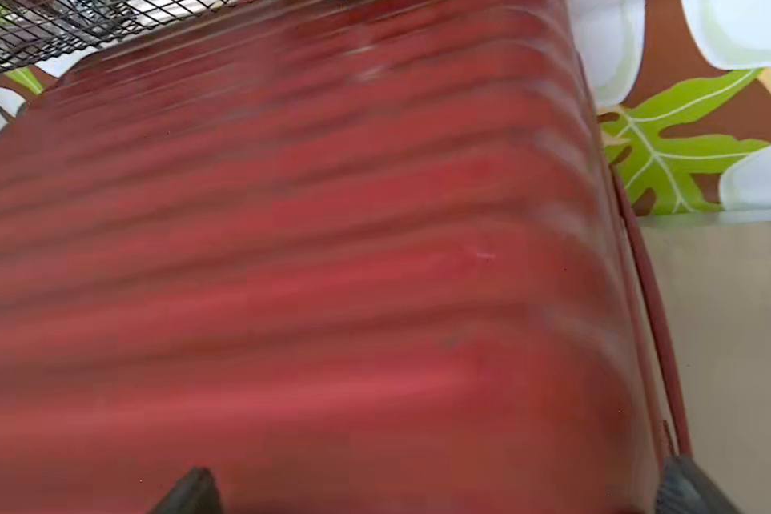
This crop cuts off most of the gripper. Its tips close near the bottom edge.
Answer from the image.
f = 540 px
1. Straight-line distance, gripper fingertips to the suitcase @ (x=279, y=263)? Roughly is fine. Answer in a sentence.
The suitcase @ (x=279, y=263) lies roughly 8 centimetres from the fingertips.
